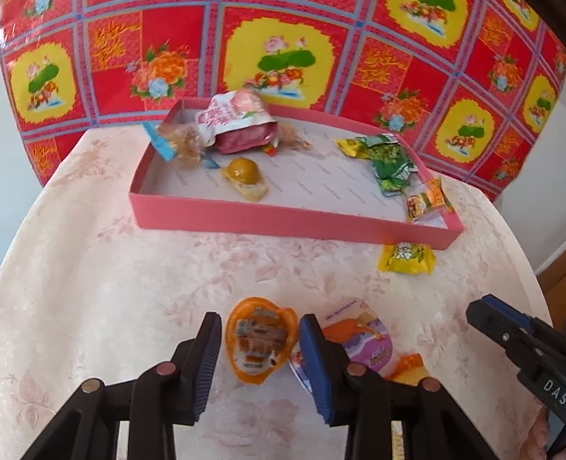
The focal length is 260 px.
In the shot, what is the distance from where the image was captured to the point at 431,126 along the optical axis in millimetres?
297

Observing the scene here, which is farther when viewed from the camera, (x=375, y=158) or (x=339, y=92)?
(x=339, y=92)

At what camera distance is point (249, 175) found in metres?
0.20

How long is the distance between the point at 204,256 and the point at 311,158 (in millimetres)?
158

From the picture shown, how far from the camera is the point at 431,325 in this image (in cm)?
16.2

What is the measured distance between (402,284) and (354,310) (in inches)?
2.59

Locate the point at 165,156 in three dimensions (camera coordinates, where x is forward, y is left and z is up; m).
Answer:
(0.168, 0.085, 0.056)

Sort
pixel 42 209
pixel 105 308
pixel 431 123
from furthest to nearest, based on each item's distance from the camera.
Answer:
pixel 431 123
pixel 42 209
pixel 105 308

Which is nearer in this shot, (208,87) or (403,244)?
(403,244)

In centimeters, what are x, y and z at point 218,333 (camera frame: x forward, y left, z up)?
(10.2, 2.8, -4.5)

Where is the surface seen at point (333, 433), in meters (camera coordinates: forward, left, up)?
(0.103, -0.030, -0.107)

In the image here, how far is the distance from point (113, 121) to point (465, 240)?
0.45 metres

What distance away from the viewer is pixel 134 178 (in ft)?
0.48

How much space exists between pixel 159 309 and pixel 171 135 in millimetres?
130

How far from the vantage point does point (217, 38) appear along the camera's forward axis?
20.0 centimetres

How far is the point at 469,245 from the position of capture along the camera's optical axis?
24.3 cm

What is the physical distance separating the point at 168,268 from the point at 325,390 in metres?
0.12

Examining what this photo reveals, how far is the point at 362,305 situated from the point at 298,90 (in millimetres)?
236

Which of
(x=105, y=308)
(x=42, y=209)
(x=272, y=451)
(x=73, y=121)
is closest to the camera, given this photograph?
(x=272, y=451)

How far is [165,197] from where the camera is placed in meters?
0.14

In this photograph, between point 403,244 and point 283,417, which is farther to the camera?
point 403,244

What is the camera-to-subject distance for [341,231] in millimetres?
183

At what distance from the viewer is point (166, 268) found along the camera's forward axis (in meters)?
0.14
